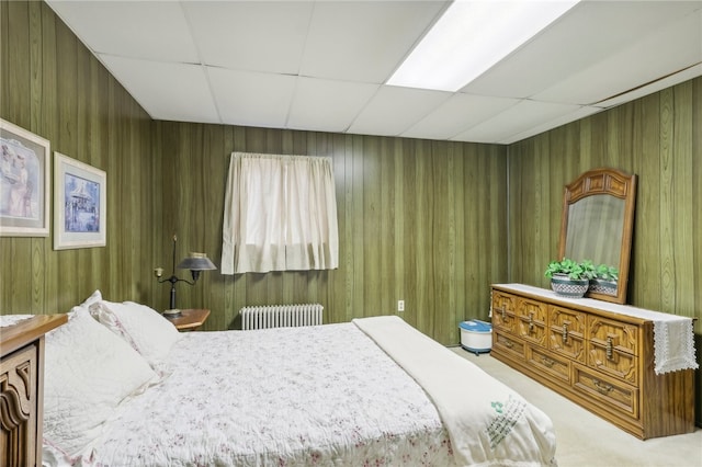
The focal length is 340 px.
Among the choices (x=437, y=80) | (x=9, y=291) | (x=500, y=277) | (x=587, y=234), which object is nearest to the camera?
(x=9, y=291)

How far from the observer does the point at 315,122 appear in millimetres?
3416

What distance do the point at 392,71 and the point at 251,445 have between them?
2.32m

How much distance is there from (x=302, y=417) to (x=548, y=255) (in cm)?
336

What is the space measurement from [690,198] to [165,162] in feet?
14.8

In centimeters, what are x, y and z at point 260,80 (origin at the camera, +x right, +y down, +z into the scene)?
(-68, -114, 251)

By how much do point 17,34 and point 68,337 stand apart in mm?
1356

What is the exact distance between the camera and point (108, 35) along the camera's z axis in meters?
1.95

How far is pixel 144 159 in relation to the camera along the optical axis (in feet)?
10.2

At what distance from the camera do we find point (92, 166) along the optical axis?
216cm

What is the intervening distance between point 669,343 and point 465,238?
2157 millimetres

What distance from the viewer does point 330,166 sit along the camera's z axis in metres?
3.75

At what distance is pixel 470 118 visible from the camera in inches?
131

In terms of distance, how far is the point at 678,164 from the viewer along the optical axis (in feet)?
8.27

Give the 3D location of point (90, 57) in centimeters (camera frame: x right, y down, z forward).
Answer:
(-164, -111, 211)

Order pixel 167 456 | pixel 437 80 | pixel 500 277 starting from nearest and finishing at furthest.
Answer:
1. pixel 167 456
2. pixel 437 80
3. pixel 500 277

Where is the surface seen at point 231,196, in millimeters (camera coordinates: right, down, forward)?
(-1241, -383, 3498)

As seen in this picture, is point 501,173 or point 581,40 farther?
point 501,173

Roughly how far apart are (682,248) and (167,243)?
4445 mm

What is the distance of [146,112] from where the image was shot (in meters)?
3.16

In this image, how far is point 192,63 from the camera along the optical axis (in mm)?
2254

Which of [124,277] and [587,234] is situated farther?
[587,234]

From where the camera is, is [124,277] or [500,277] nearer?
[124,277]
